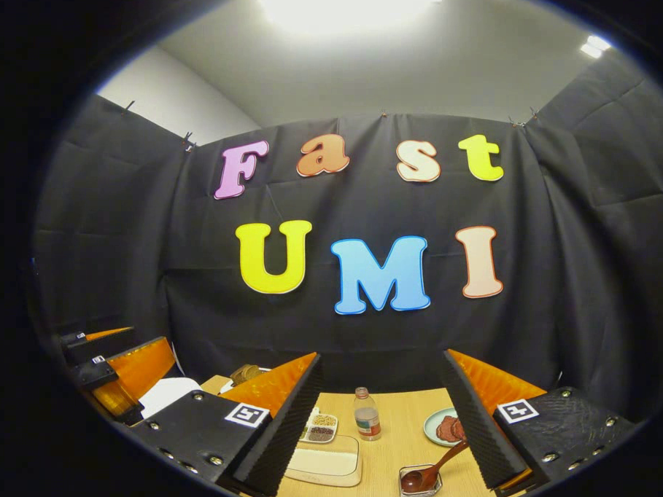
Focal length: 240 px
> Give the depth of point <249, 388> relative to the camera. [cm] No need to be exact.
9
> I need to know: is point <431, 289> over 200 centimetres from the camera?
no
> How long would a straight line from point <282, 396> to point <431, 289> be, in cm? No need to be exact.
82
